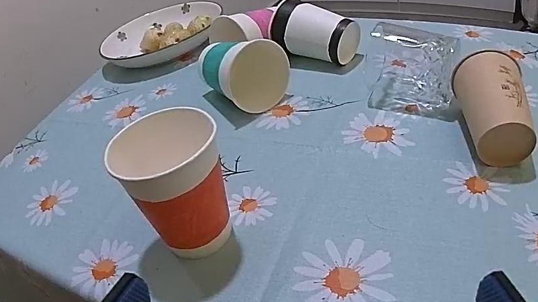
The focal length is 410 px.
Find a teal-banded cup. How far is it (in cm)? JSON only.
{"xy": [247, 72], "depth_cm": 38.6}
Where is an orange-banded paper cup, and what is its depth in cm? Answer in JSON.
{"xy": [166, 155], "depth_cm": 27.3}
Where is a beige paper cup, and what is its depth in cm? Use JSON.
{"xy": [486, 80], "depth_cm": 30.9}
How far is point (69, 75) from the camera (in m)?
0.79
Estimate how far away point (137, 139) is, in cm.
26.6
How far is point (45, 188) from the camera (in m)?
0.37
